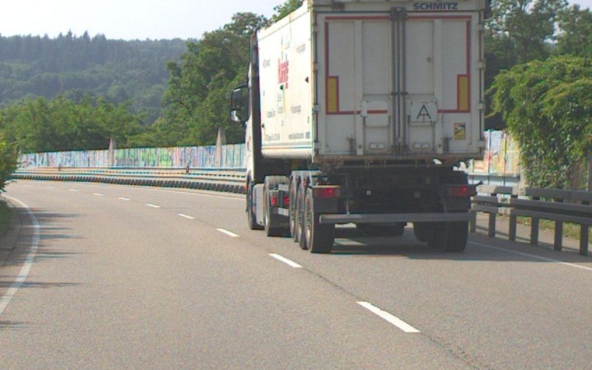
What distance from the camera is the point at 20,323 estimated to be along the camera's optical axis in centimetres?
2163

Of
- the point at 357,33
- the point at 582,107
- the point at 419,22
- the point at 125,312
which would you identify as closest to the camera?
the point at 125,312

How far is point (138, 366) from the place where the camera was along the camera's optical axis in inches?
682

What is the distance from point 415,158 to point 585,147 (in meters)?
18.5

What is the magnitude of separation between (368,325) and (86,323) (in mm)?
2532

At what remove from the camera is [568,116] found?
53.1m

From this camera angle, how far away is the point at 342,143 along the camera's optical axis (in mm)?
34551

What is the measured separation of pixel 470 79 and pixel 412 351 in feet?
54.7

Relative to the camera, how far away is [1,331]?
20.6 m

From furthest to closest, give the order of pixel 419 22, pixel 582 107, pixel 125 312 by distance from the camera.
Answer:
pixel 582 107
pixel 419 22
pixel 125 312

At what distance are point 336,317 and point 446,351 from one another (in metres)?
3.93

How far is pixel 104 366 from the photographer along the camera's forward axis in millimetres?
17301

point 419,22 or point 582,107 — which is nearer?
point 419,22

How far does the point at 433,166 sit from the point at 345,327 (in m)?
14.7

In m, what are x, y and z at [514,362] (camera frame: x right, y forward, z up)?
(1.57, 17.47, -1.27)

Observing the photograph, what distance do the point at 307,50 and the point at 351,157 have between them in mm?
5451

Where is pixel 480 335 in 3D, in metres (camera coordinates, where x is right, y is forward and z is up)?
(1.50, 19.74, -1.21)

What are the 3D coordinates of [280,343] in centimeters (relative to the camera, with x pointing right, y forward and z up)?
(-12, 1892, -123)

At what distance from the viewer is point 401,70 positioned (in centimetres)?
3468

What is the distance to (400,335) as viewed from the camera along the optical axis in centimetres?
1998

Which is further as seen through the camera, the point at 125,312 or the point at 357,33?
the point at 357,33

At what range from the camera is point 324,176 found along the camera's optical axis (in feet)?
124
